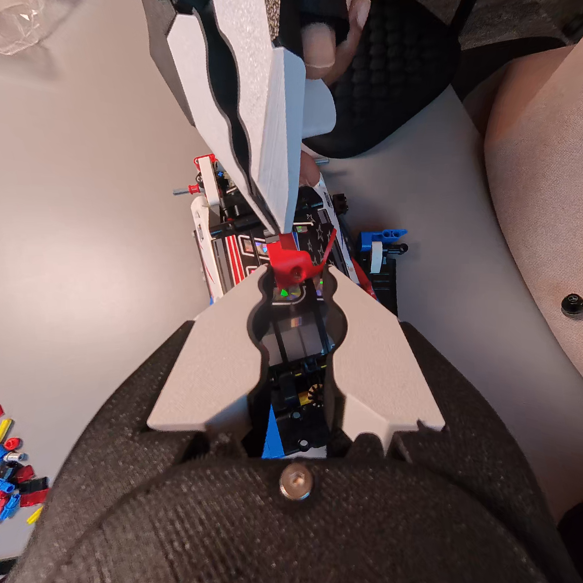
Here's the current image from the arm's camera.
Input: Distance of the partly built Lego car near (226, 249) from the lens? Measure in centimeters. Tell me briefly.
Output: It's 16.2cm away.
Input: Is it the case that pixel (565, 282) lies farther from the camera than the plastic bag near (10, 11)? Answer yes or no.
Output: no
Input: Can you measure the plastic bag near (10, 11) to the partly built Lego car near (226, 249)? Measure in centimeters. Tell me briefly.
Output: ~34.2cm
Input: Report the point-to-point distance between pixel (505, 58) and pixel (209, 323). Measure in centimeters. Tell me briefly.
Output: It comes to 48.9cm.
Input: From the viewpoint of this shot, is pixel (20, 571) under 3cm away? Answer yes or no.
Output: no
